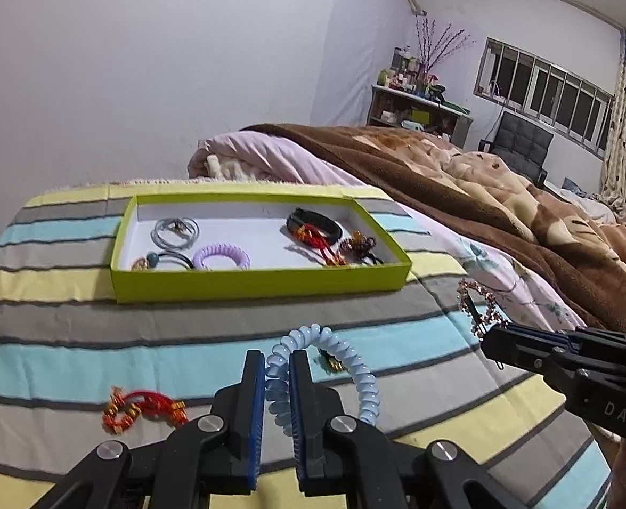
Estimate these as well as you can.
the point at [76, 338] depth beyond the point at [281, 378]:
7.8 centimeters
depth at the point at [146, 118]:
114.3 centimeters
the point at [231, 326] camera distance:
24.8 centimeters
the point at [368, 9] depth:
181.1 centimeters
